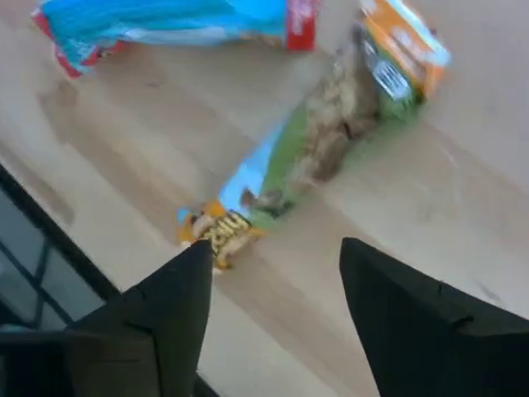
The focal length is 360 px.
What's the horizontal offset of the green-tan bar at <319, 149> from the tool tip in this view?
0.5 in right.
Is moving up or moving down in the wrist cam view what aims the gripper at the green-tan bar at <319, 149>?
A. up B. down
A
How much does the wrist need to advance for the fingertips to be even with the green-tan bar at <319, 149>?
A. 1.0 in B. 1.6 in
A
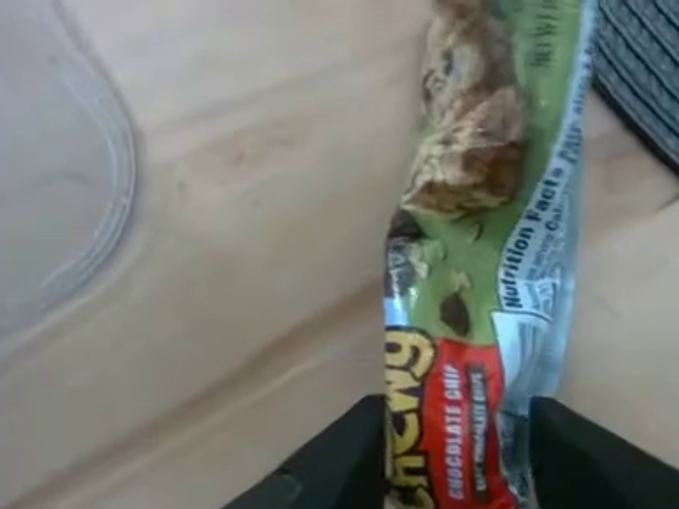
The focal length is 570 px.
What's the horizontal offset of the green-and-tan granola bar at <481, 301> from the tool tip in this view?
0.1 in right.
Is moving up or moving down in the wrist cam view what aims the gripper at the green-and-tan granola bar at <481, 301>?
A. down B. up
B
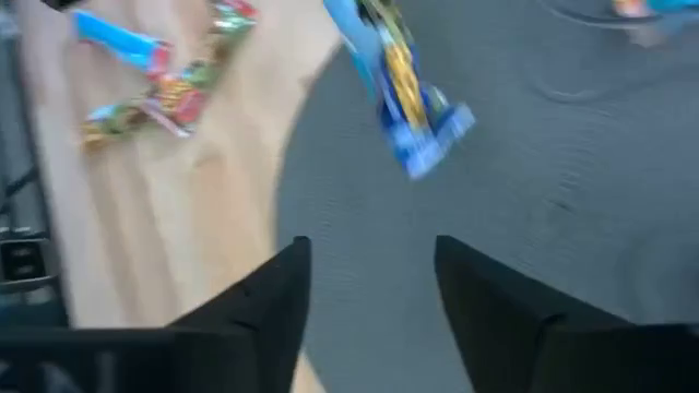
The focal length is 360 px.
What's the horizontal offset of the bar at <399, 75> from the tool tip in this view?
0.3 in right.
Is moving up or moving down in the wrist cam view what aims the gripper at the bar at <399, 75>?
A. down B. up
B
